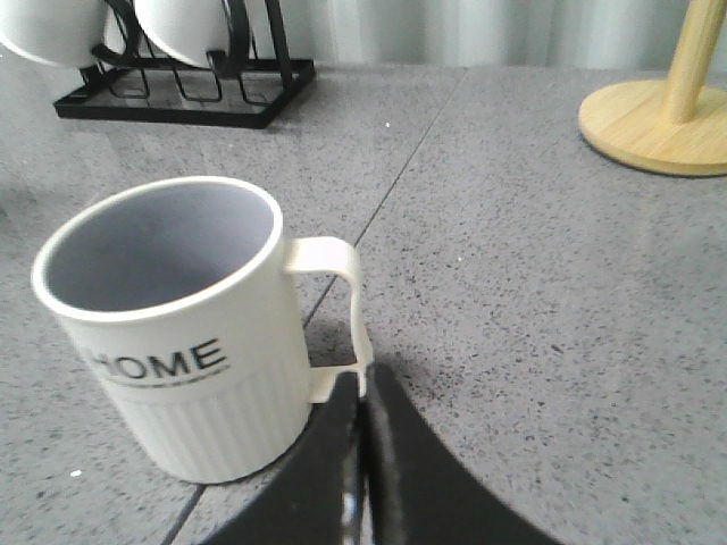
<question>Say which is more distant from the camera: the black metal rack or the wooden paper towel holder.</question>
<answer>The black metal rack is further.</answer>
